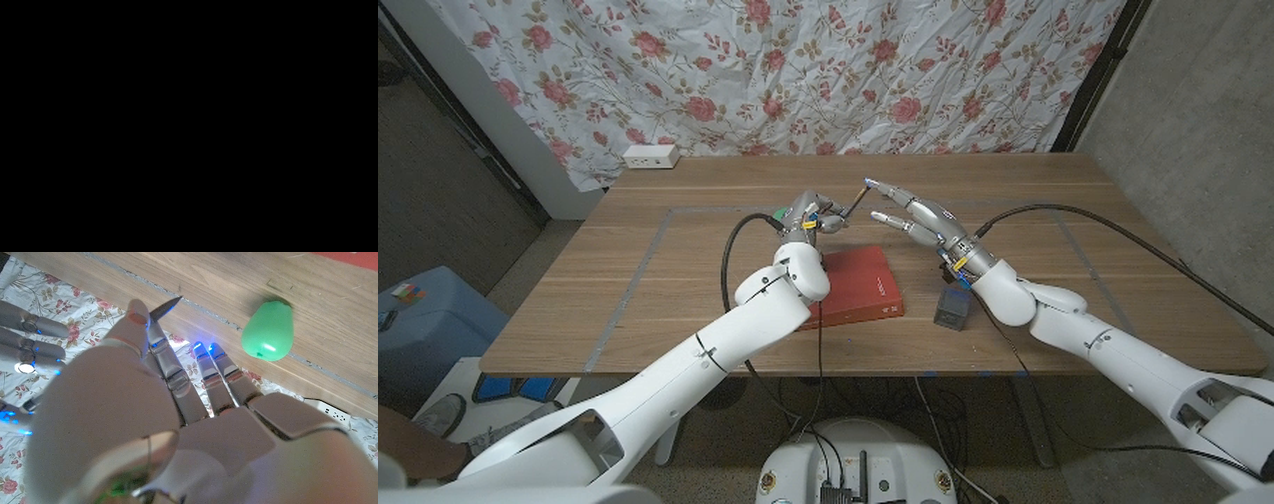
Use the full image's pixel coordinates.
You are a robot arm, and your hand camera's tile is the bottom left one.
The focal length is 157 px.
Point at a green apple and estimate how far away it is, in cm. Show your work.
Location: (268, 330)
Edge pixels: (250, 320), (292, 341)
Span in pixels = sqrt((292 - 250)^2 + (341 - 320)^2) = 47 px
Physical span ≈ 6.2 cm
Distance = focal length * physical span / span in pixels = 157 * 6.2 / 47 = 20.7 cm
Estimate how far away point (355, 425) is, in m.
0.600
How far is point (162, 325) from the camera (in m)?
0.549
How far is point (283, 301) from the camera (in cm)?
21.6
